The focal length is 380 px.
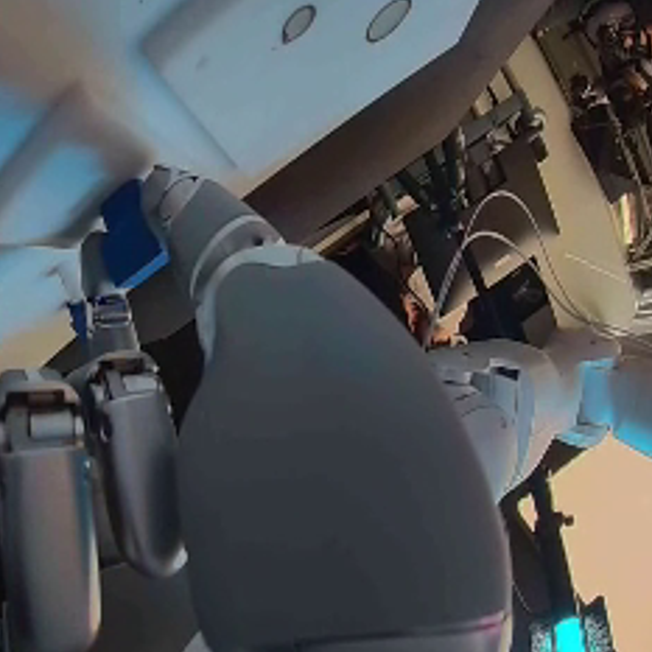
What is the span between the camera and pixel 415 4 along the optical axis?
0.134 metres

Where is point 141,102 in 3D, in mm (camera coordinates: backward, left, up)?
(-94, 50, 54)

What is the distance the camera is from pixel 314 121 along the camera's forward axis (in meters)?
0.187

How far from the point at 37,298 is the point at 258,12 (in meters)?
0.153

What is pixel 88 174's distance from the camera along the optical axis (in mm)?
93

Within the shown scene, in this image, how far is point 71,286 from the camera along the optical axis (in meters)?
0.147

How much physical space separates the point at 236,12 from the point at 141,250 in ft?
0.221

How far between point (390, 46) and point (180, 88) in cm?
10.5

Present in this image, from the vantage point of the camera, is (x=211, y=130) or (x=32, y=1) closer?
(x=32, y=1)

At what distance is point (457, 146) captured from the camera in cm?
70.0

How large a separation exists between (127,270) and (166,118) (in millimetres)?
43

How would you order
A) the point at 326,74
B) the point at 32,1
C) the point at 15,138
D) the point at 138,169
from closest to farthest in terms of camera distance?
the point at 32,1, the point at 15,138, the point at 138,169, the point at 326,74

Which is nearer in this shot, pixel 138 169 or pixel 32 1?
pixel 32 1

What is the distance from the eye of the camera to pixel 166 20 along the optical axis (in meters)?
0.076

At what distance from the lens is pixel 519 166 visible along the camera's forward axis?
1.367m

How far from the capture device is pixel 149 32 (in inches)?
2.97

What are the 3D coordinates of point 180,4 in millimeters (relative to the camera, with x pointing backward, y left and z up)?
(-75, 31, 64)

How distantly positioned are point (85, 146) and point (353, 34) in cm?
9.9

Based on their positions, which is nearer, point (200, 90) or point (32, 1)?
point (32, 1)

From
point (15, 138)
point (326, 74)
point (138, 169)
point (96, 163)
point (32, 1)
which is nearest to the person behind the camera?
point (32, 1)

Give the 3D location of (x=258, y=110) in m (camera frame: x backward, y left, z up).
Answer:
(-0.134, 0.022, 0.066)

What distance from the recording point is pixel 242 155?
0.159 meters

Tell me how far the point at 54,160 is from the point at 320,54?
0.095 metres
